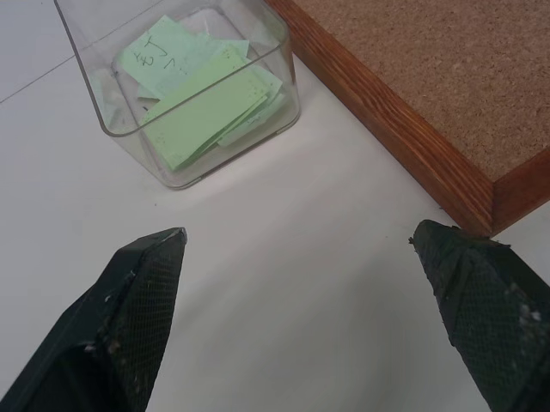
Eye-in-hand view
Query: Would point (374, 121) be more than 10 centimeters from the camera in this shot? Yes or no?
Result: Yes
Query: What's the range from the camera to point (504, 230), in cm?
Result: Somewhere near 16.1 centimeters.
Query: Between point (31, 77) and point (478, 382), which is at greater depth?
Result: Point (31, 77), I'd say.
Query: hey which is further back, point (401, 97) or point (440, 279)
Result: Point (401, 97) is the farther one.
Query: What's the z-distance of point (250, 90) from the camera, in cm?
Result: 18.2 centimeters from the camera.
